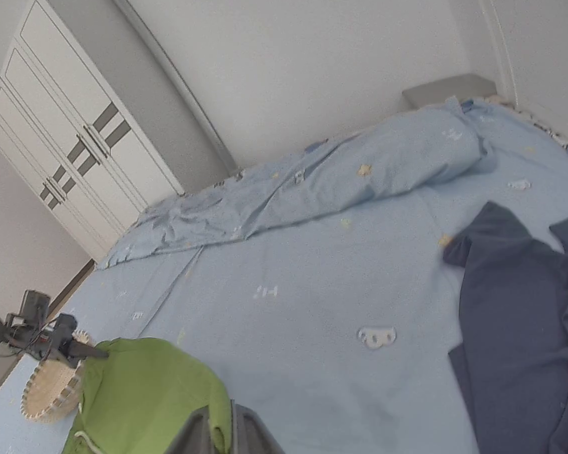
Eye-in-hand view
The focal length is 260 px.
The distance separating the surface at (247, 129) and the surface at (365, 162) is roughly 1215 mm.
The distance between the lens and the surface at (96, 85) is 1075 mm.
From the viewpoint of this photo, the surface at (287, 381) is 317 mm away.
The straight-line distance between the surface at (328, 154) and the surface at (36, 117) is 1894 mm.
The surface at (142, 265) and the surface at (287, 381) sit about 809 mm from each other.
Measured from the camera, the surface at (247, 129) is 1665 mm away.
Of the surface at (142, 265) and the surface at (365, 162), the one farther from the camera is the surface at (142, 265).
